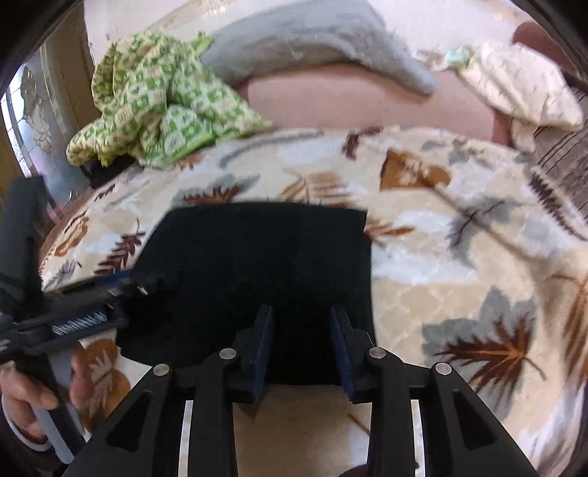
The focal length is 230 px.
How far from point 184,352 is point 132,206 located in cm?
32.0

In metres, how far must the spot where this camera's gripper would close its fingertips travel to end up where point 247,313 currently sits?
0.034

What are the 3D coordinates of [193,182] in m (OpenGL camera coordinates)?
(-0.185, 0.122, -0.350)

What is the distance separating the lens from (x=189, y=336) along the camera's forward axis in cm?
12.8

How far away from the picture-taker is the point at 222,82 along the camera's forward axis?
414mm

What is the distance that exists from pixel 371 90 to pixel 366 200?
33.1 cm

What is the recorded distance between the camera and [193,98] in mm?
387

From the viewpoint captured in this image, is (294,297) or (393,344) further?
(393,344)

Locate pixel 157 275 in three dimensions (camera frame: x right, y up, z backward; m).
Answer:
(-0.100, -0.016, -0.135)

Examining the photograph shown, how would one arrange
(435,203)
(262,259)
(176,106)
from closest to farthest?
(262,259) < (435,203) < (176,106)

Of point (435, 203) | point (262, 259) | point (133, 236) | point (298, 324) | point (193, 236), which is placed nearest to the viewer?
point (298, 324)

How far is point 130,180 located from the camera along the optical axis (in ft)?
1.428

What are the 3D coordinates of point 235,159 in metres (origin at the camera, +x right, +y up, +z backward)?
(-0.122, 0.176, -0.386)

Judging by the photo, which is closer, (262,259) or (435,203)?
(262,259)

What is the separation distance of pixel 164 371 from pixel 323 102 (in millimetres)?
547

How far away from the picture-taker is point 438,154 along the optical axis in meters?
0.320

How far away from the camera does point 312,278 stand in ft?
0.443

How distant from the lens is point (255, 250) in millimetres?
153

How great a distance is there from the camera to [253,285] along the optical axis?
0.142 m

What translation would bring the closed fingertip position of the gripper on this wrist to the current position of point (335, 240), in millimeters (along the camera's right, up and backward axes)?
(22, 45, -16)

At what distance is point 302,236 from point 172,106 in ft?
1.714

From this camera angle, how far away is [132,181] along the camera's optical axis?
16.79 inches

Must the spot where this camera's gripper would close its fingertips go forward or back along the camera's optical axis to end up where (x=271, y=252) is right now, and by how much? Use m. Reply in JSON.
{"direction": "forward", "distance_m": 0.020}

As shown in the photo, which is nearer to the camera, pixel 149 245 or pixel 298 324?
pixel 298 324

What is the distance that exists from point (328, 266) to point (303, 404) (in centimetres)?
9.8

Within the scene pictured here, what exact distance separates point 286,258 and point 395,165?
262 millimetres

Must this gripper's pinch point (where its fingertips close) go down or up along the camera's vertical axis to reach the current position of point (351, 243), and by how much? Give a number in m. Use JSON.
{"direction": "up", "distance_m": 0.043}
